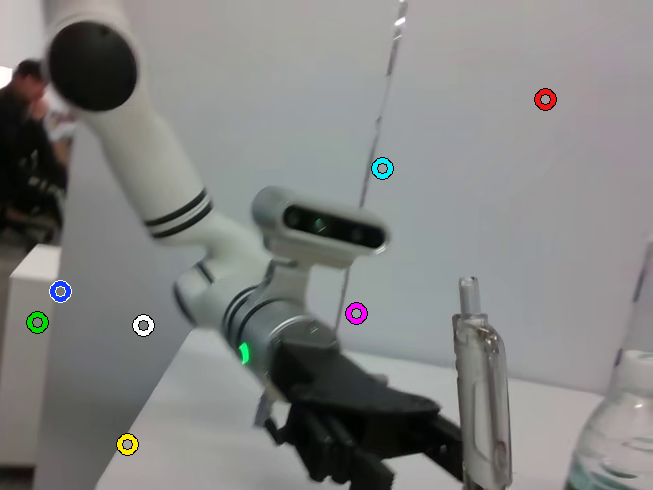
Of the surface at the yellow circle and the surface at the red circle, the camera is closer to the surface at the yellow circle.
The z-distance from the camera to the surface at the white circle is 868mm.
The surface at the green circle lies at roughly 1234mm from the camera.
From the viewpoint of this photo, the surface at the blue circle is 855mm away.
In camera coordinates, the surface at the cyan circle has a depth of 833mm.
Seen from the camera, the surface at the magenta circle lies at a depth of 876mm.
